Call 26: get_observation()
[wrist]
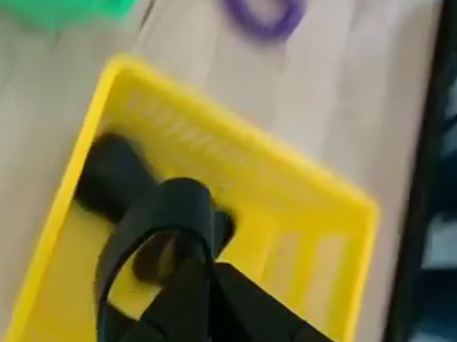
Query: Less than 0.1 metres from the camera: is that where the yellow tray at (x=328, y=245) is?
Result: No
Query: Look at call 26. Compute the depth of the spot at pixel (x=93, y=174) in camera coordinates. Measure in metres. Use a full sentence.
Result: The camera is separated from the spot at pixel (x=93, y=174) by 0.208 metres.
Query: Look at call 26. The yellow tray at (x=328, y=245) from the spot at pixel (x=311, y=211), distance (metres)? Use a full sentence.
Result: The real-world distance between the yellow tray at (x=328, y=245) and the spot at pixel (x=311, y=211) is approximately 0.021 metres.
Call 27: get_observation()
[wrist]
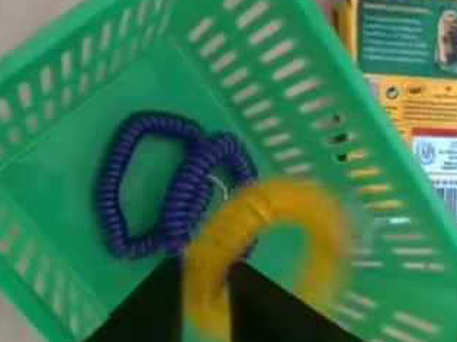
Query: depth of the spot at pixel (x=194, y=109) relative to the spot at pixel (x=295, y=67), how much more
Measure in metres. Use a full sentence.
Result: From the viewpoint, the spot at pixel (x=194, y=109) is farther than the spot at pixel (x=295, y=67) by approximately 0.033 metres.
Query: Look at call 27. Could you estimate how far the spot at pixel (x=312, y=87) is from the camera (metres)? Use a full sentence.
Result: From where the picture was taken, the spot at pixel (x=312, y=87) is about 0.164 metres away.
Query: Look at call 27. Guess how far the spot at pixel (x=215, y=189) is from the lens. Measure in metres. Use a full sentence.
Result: The camera is separated from the spot at pixel (x=215, y=189) by 0.195 metres.
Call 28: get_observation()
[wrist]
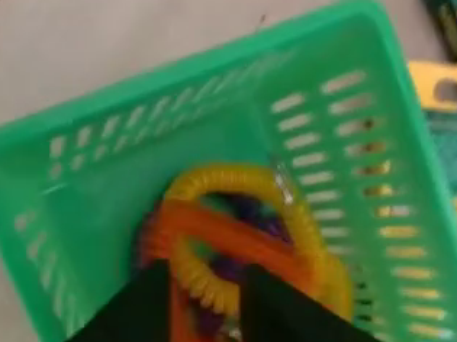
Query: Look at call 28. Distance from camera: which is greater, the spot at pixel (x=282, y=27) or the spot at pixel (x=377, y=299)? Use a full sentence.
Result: Of the spot at pixel (x=282, y=27) and the spot at pixel (x=377, y=299), the one with the larger depth is the spot at pixel (x=377, y=299).
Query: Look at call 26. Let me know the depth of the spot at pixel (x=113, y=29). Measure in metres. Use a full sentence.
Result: The estimated depth of the spot at pixel (x=113, y=29) from the camera is 0.251 metres.
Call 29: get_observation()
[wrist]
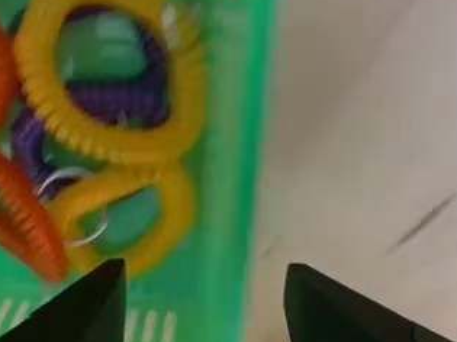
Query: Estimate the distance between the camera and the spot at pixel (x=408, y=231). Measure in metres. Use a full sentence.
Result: From the viewpoint of this photo, the spot at pixel (x=408, y=231) is 0.187 metres away.
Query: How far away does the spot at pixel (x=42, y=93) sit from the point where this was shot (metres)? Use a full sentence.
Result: The distance between the lens and the spot at pixel (x=42, y=93) is 0.132 metres.
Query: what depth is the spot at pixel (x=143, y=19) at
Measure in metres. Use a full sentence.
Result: The distance between the camera and the spot at pixel (x=143, y=19) comes out to 0.139 metres.
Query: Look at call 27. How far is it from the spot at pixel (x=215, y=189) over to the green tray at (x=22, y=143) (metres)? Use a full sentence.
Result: In the real scene, the spot at pixel (x=215, y=189) and the green tray at (x=22, y=143) are separated by 0.078 metres, point to point.
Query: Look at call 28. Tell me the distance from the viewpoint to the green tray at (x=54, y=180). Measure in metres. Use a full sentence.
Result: The z-distance from the camera to the green tray at (x=54, y=180) is 0.154 metres.
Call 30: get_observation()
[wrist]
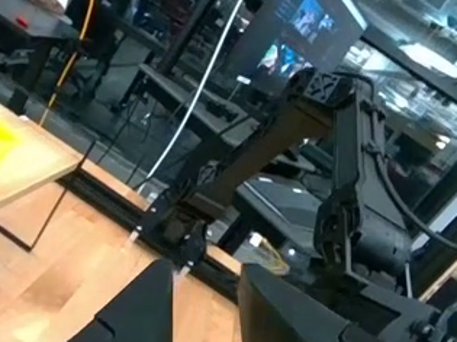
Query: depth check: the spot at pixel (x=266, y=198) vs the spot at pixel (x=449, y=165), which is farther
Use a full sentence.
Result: Of the spot at pixel (x=266, y=198) and the spot at pixel (x=449, y=165), the more distant from the viewpoint is the spot at pixel (x=449, y=165).
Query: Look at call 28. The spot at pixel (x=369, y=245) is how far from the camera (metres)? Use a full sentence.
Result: By my estimate, the spot at pixel (x=369, y=245) is 0.172 metres from the camera.
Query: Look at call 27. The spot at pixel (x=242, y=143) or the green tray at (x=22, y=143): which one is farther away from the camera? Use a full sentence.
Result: Of the spot at pixel (x=242, y=143) and the green tray at (x=22, y=143), the one farther from the camera is the spot at pixel (x=242, y=143).
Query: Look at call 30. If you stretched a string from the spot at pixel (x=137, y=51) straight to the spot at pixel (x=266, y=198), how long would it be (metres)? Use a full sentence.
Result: The direct distance between the spot at pixel (x=137, y=51) and the spot at pixel (x=266, y=198) works out to 2.265 metres.
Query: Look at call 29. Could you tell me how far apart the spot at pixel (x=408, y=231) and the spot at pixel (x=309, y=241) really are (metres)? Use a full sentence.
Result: In the real scene, the spot at pixel (x=408, y=231) and the spot at pixel (x=309, y=241) are separated by 0.037 metres, point to point.
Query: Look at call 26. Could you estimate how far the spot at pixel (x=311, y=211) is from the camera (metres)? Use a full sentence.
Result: By my estimate, the spot at pixel (x=311, y=211) is 0.265 metres from the camera.
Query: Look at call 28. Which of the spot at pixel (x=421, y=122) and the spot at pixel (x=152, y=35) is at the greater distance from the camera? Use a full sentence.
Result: Of the spot at pixel (x=421, y=122) and the spot at pixel (x=152, y=35), the one farther from the camera is the spot at pixel (x=152, y=35).
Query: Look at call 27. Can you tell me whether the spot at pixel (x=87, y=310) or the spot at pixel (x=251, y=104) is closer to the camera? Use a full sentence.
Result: Comparing the spot at pixel (x=87, y=310) and the spot at pixel (x=251, y=104), the smaller distance from the camera belongs to the spot at pixel (x=87, y=310).
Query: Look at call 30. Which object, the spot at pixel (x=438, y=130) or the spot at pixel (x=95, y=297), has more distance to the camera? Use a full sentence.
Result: From the camera's viewpoint, the farther of the spot at pixel (x=438, y=130) and the spot at pixel (x=95, y=297) is the spot at pixel (x=438, y=130).
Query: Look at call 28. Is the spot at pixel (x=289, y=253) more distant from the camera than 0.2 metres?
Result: No
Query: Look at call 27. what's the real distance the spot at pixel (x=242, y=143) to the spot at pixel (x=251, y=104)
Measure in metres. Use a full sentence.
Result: A straight line from the spot at pixel (x=242, y=143) to the spot at pixel (x=251, y=104) would be 0.018 metres long.
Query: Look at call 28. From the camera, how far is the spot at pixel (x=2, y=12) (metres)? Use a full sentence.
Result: The camera is separated from the spot at pixel (x=2, y=12) by 0.160 metres.
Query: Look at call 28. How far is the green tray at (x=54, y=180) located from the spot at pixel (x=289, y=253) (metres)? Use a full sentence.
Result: The straight-line distance between the green tray at (x=54, y=180) and the spot at pixel (x=289, y=253) is 0.083 metres.
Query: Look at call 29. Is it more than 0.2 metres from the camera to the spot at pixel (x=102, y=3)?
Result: No
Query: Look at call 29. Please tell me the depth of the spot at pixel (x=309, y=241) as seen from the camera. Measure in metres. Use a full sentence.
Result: The range from the camera to the spot at pixel (x=309, y=241) is 0.185 metres.
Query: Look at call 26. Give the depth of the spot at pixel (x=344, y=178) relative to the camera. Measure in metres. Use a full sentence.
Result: The camera depth at the spot at pixel (x=344, y=178) is 0.362 metres.
